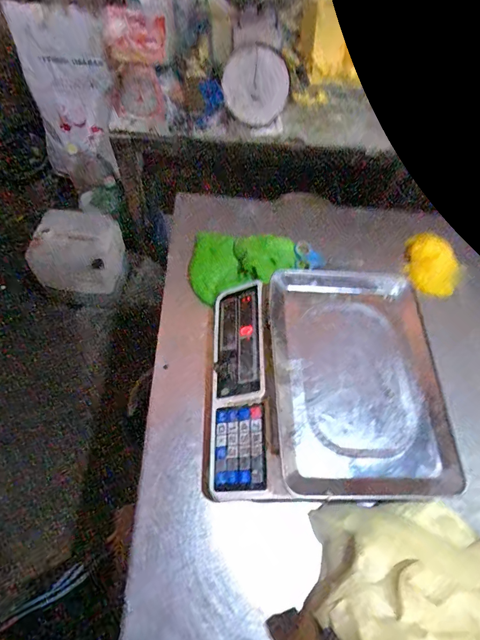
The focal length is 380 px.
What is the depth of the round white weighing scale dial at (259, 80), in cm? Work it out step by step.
Endpoints: (255, 42), (255, 128)
Actual size ≈ 23.2 cm
Apparent size = 128 - 42 = 86 px
Depth = focal length × actual size / apparent size = 380 × 23.2 / 86 = 102.5 cm
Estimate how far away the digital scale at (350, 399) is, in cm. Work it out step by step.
Endpoints: (202, 456), (459, 456)
Actual size ≈ 38.0 cm
Apparent size = 459 - 202 = 257 px
Depth = focal length × actual size / apparent size = 380 × 38.0 / 257 = 56.2 cm
